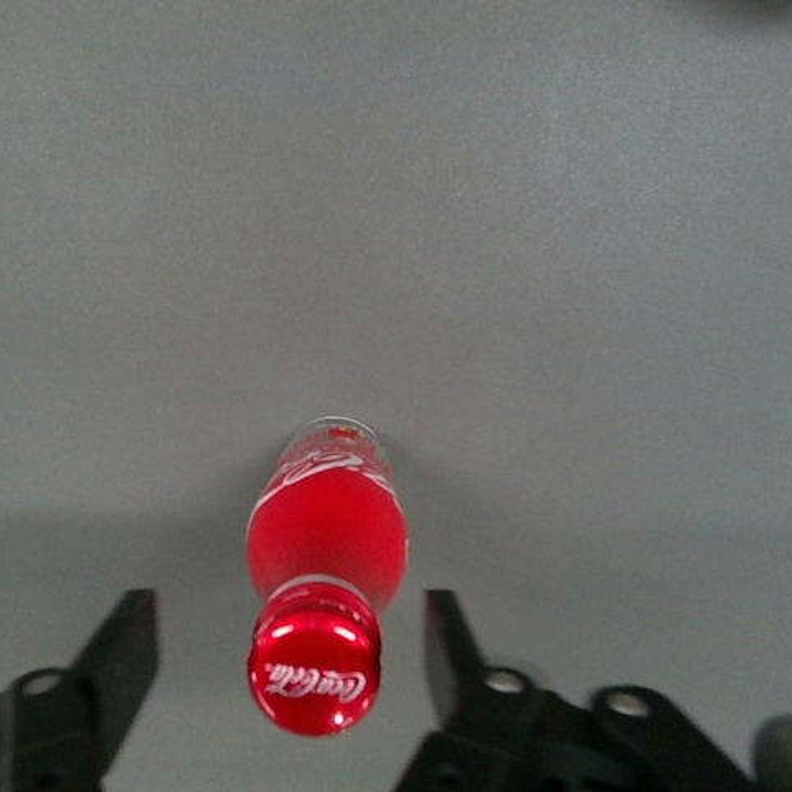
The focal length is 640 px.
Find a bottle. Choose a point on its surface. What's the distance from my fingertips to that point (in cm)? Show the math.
Where the fingertips would meet: pixel (282, 615), depth ~ 15.5 cm
Bottle: pixel (327, 528), depth ~ 17.2 cm
Forward = object depth - fingertip depth = 17.2 - 15.5 = 1.7 cm
Right of the fingertips ~ 1.1 cm
Down from the fingertips ~ -1.8 cm
Distance = sqrt(forward**2 + right**2 + down**2) = sqrt(1.7**2 + 1.1**2 + (-1.8)**2) = 2.7 cm
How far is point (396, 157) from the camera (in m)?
0.29
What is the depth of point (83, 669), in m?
0.11
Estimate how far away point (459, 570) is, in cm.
31.6
